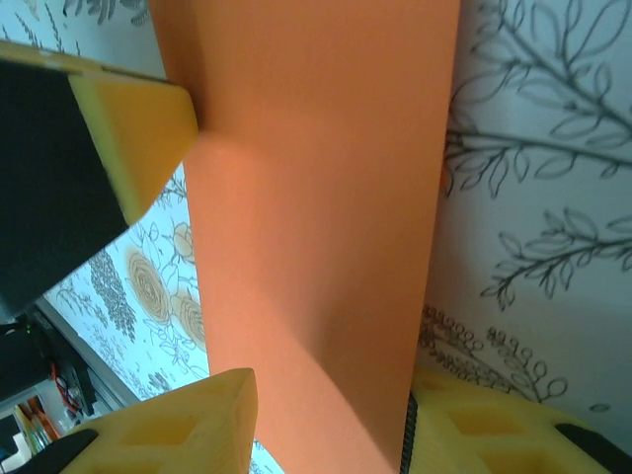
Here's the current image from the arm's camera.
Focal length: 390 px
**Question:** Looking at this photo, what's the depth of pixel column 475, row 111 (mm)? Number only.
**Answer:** 66

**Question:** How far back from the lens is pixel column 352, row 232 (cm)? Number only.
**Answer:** 9

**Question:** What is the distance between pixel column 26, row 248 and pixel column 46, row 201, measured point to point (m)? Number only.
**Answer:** 0.01

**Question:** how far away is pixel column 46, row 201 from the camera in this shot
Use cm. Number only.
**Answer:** 8

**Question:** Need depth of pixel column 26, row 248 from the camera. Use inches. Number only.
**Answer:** 3

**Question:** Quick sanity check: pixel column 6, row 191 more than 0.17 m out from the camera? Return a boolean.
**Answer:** false

